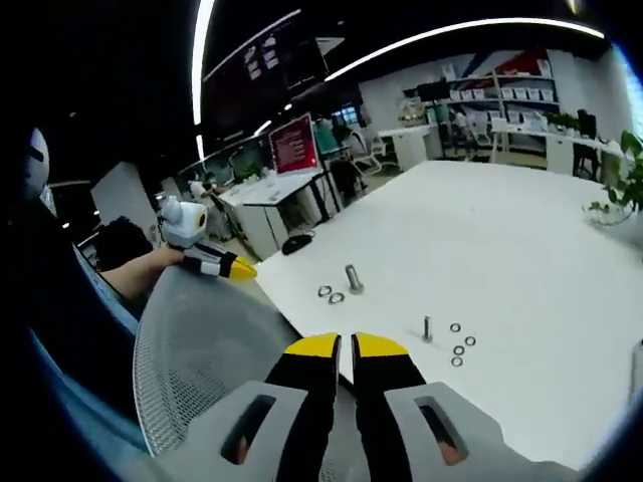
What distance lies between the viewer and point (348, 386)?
0.281 meters

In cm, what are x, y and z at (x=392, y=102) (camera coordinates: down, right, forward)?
(-364.5, 149.8, 461.8)

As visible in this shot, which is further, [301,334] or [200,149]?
[200,149]

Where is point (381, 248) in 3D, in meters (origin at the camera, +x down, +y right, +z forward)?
(0.022, 0.126, 0.576)

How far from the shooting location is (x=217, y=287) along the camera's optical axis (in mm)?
350

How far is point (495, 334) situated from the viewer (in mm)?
251

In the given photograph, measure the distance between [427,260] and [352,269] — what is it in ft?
0.614

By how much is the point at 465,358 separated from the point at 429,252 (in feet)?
0.956

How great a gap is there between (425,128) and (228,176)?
487.4cm

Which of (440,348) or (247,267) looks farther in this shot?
(247,267)

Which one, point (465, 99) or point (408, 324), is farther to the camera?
point (465, 99)

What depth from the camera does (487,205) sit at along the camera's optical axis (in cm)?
57.2

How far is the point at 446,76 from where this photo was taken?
3.603 meters

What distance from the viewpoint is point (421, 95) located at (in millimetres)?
3164

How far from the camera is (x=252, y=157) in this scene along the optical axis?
470.0 centimetres

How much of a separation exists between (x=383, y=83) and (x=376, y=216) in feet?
18.246

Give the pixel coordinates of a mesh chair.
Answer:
(201, 341)

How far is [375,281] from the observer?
0.471m
